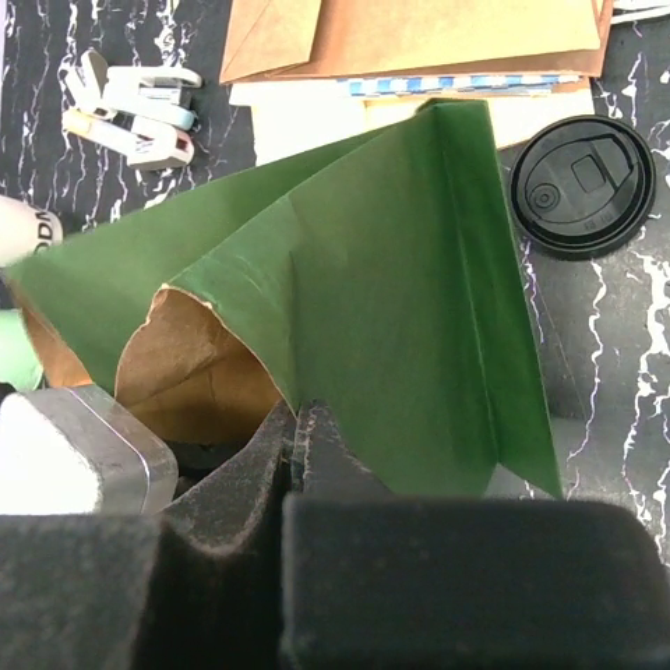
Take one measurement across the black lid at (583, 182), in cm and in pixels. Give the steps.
Physical size ≈ 8.7 cm
Endpoints: (583, 116), (583, 258)
Size in the image = 258 - 116 = 142 px
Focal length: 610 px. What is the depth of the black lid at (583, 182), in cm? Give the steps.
Distance from the camera = focal length × physical size / size in the image = 610 × 8.7 / 142 = 37.4 cm
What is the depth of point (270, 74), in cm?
47.6
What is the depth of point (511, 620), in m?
0.030
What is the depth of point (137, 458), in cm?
13.8
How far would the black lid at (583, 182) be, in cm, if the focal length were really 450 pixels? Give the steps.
Distance from the camera = focal length × physical size / size in the image = 450 × 8.7 / 142 = 27.6 cm
